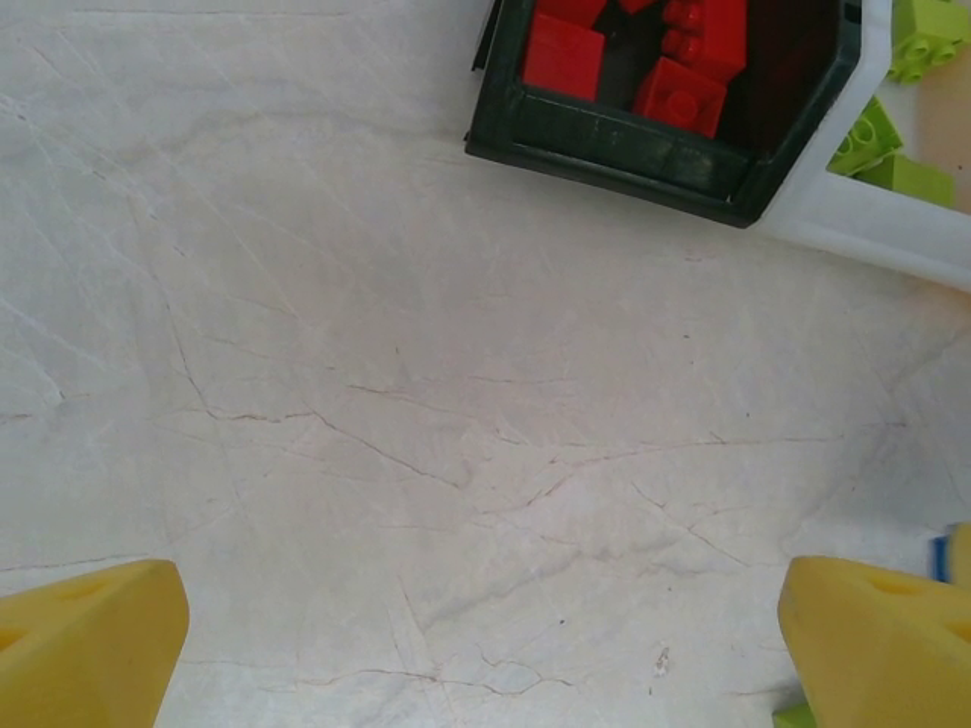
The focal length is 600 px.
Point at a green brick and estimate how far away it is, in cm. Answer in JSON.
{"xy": [898, 173], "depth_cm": 25.1}
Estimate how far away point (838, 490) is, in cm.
25.9
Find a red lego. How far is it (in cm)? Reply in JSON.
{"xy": [675, 97], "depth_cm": 24.5}
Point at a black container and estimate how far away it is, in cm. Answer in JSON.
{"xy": [722, 178], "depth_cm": 22.6}
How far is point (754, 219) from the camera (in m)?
0.234
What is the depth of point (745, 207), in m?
0.230
